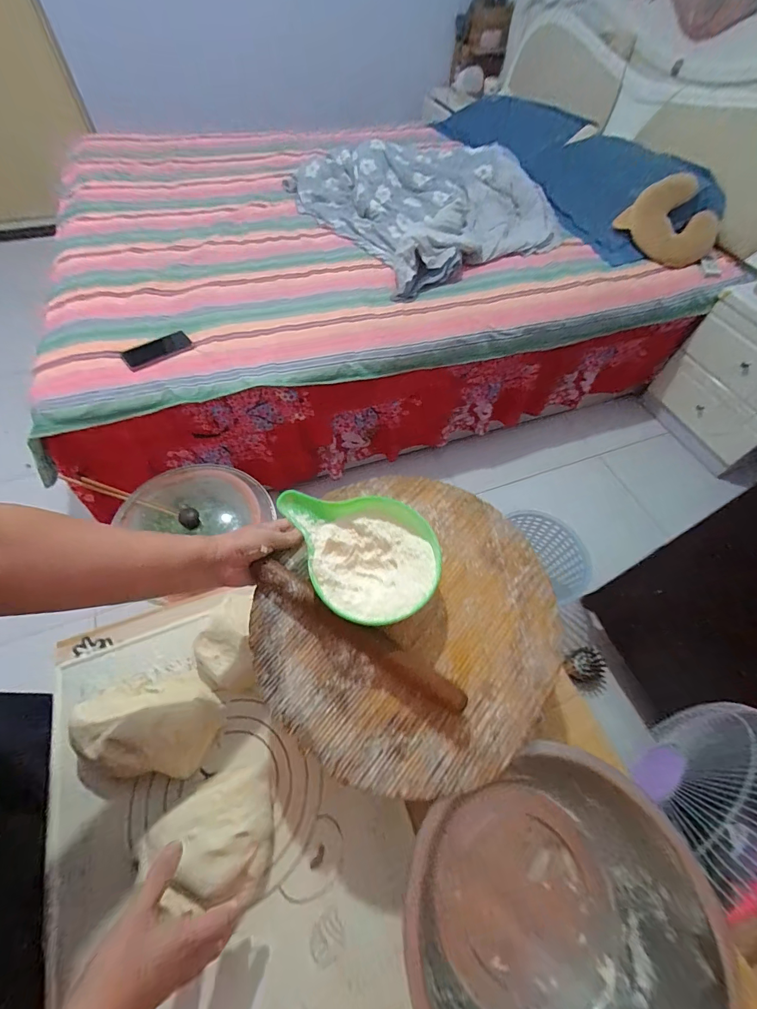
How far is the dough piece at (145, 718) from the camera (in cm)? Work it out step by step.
Edges: (68, 725), (223, 725)
Actual size ≈ 20.0 cm
Size in pixels = 223 - 68 = 155 px
Focal length ≈ 390 px
Depth = focal length × actual size / size in pixels = 390 × 20.0 / 155 = 50.3 cm
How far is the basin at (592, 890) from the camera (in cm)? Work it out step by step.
Edges: (404, 918), (726, 918)
Actual size ≈ 32.4 cm
Size in pixels = 726 - 404 = 322 px
Depth = focal length × actual size / size in pixels = 390 × 32.4 / 322 = 39.2 cm
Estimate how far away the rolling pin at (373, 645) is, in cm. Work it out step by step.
Edges: (254, 566), (465, 709)
Actual size ≈ 28.8 cm
Size in pixels = √((465 - 254)² + (709 - 566)²) = 255 px
Depth = focal length × actual size / size in pixels = 390 × 28.8 / 255 = 44.0 cm
